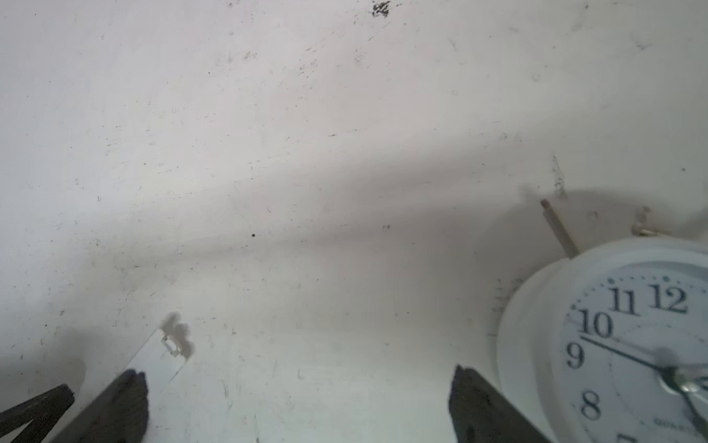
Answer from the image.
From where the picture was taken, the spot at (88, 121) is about 26.5 centimeters away.
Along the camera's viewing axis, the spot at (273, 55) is 23.9 centimeters out.
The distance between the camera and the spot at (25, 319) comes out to 23.1 centimeters.
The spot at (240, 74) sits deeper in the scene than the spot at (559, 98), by 4.7 centimeters.
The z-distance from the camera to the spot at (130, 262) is 22.4 centimeters.
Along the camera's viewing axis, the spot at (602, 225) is 17.8 centimeters out.
